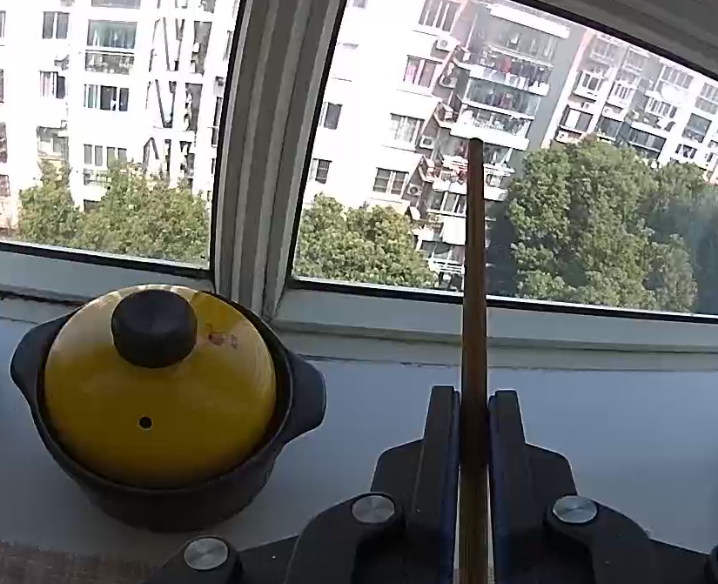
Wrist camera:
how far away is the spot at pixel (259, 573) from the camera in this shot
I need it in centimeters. 7.3
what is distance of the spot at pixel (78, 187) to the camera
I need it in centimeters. 41.6
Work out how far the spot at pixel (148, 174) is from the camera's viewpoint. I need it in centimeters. 41.7
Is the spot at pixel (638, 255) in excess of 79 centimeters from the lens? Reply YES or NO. NO
